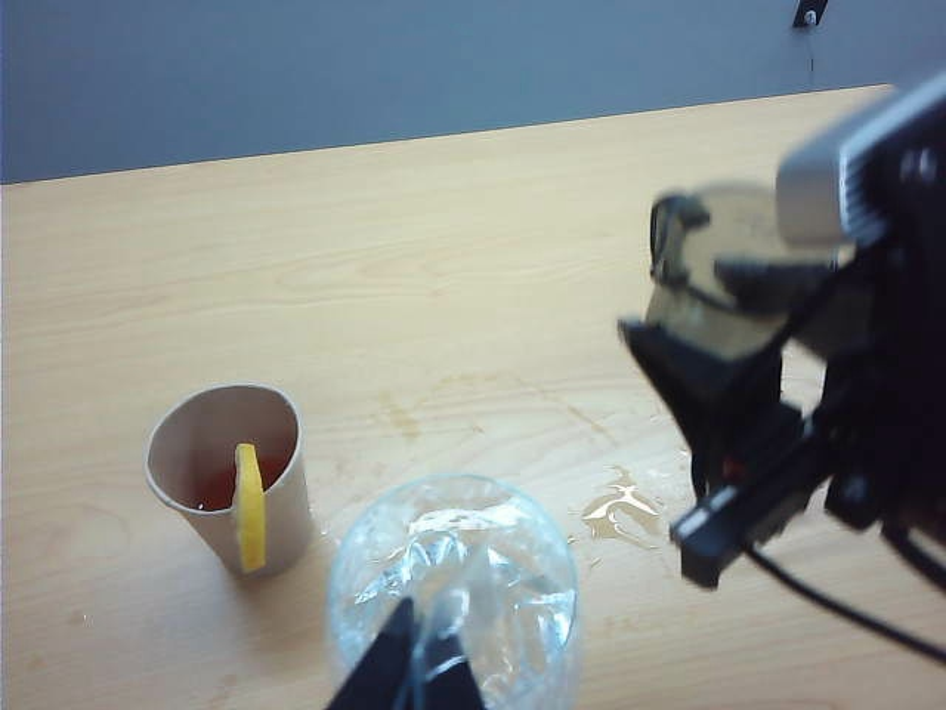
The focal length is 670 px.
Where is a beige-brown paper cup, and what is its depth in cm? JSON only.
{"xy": [195, 440], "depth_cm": 35.8}
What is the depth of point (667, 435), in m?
0.450
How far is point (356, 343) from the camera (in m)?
0.499
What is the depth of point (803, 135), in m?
0.716
